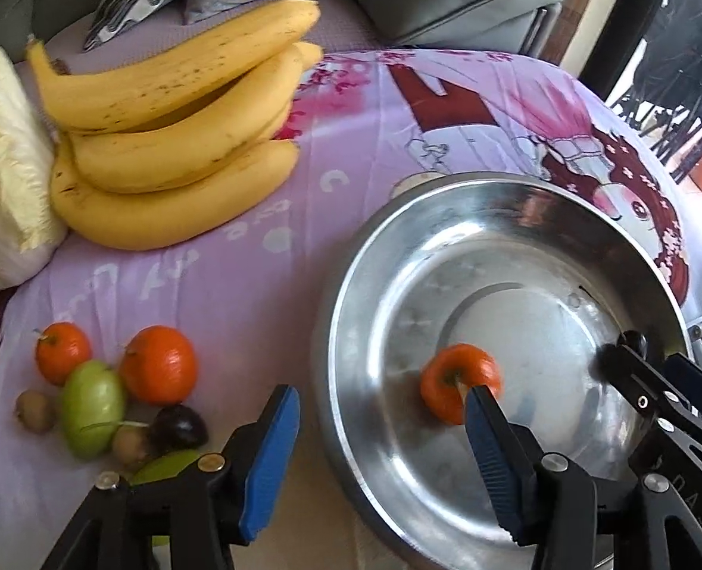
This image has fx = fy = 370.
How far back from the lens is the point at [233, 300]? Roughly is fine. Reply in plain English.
20 cm, roughly.
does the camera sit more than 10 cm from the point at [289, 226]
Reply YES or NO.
YES.
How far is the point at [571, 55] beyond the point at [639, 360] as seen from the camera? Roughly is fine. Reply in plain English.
44 cm, approximately.
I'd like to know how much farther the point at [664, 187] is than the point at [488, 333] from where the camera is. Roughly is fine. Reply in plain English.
The point at [664, 187] sits 7 cm further back.
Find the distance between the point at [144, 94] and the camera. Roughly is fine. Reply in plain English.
Maybe 16 cm.
